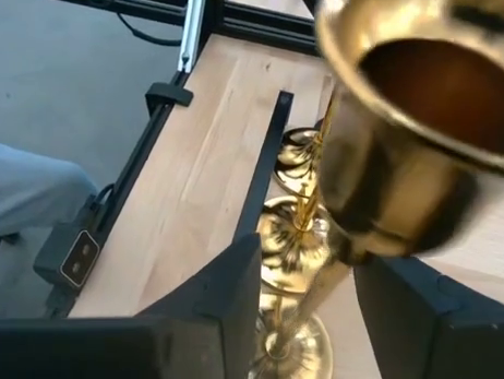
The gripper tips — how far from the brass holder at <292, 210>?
Measured from the fingertips, the brass holder at <292, 210> is 12.3 cm away.

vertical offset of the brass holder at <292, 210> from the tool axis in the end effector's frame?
The up/down offset of the brass holder at <292, 210> from the tool axis, in the end effector's frame, is 4.2 cm down.

